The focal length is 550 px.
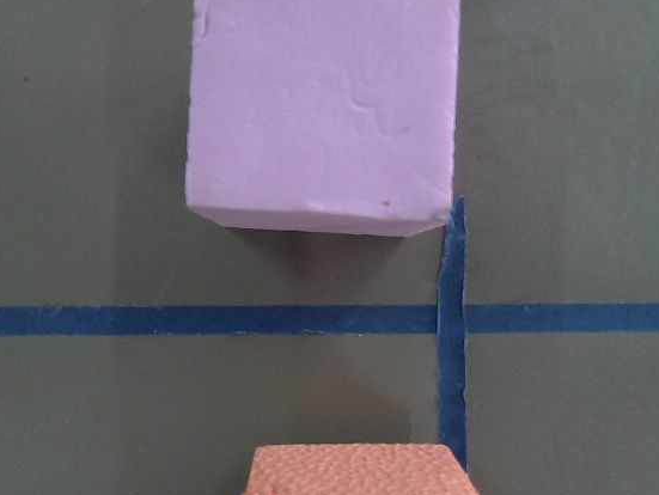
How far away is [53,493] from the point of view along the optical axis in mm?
179

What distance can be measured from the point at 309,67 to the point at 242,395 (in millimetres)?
108

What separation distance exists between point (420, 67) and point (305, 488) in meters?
0.103

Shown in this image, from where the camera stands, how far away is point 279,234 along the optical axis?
18.6cm

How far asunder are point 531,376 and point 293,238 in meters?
0.093

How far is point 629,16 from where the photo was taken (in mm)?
194

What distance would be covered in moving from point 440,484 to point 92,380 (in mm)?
117

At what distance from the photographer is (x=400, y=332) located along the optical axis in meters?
0.186

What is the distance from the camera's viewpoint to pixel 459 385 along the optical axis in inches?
7.34

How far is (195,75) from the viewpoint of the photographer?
0.421 feet

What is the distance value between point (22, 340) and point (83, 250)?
1.41 inches

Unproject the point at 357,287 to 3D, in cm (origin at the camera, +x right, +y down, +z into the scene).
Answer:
(0.9, 1.3, 18.6)

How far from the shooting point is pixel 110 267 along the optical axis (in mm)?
183

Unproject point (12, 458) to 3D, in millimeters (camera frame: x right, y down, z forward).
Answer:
(-105, 70, 179)

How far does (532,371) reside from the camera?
0.188 metres

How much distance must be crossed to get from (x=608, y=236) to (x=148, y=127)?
0.160 metres

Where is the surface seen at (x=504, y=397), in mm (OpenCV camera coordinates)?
(59, 51, 187)

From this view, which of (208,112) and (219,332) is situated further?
(219,332)

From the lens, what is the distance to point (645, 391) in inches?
7.45

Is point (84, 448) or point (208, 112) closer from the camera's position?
point (208, 112)
